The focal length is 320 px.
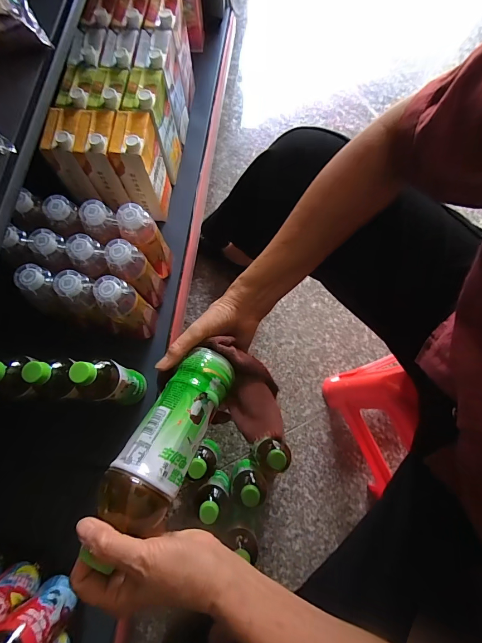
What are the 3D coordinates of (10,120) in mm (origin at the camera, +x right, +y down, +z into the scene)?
(-252, -218, 348)

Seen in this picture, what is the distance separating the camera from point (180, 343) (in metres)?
0.34

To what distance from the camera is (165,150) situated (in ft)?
2.30

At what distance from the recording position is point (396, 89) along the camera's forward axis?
1114 millimetres

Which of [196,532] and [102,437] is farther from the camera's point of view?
[102,437]

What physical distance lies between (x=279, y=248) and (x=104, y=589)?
0.35m

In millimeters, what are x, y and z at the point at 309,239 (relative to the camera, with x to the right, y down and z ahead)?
(73, -86, 349)

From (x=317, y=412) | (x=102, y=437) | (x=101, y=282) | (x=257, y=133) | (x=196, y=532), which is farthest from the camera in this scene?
(x=257, y=133)

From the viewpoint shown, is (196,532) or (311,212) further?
(311,212)

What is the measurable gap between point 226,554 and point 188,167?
85.2 centimetres

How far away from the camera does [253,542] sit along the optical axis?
0.56 metres

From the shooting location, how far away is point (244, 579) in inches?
9.97

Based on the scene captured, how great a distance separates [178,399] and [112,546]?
0.13 meters

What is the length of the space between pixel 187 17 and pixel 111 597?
119.5 centimetres

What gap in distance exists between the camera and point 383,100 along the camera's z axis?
1.10 metres

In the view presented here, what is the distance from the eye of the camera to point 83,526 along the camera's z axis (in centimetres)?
23.8

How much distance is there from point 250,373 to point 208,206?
0.72 meters

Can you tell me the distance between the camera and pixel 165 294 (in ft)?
2.31

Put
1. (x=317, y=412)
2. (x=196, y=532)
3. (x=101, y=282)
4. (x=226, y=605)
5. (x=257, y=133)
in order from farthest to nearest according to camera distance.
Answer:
(x=257, y=133) > (x=317, y=412) > (x=101, y=282) > (x=196, y=532) > (x=226, y=605)

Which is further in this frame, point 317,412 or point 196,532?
point 317,412

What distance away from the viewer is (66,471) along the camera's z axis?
0.58 meters

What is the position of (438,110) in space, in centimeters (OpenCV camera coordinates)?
(15.0, -16.0, 25.6)

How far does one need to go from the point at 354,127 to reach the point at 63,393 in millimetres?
1140
